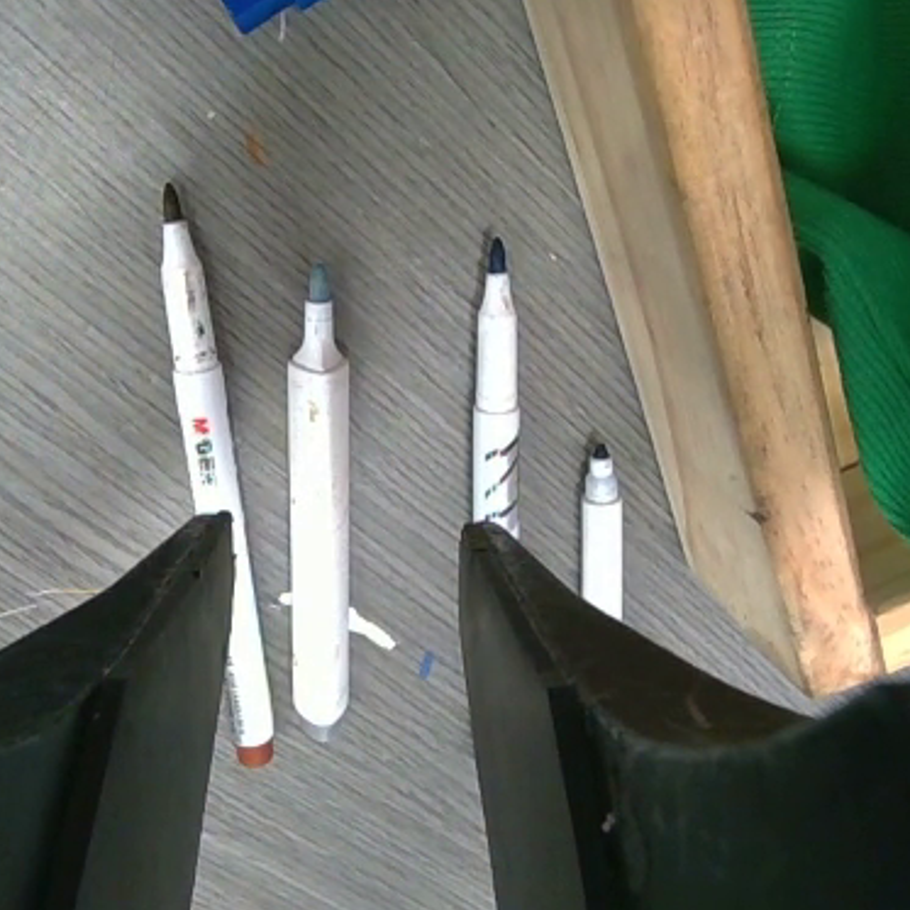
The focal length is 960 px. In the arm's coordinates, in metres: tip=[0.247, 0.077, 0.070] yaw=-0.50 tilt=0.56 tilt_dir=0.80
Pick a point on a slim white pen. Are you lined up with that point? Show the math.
Slim white pen: pixel (201, 376)
Going straight down, the gripper lands at: (306, 430)
Offset right in the picture: about -0.020 m
Offset up in the picture: about 0.012 m
Picture right, in the arm's axes = (cos(yaw), sin(yaw)) = (cos(-0.50), sin(-0.50)) = (0.878, -0.479)
Picture up, in the arm's axes = (-sin(yaw), cos(yaw)) = (0.479, 0.878)
Move = offset right * picture right + offset up * picture up = -0.020 * (0.878, -0.479) + 0.012 * (0.479, 0.878) = (-0.012, 0.020) m
New position = tip + move = (0.247, 0.077) + (-0.012, 0.020) = (0.235, 0.097) m
Length of the move = sqrt((-0.012)^2 + 0.020^2) = 0.023 m
Lined up (within 0.02 m)? 0.023 >= 0.02, so no
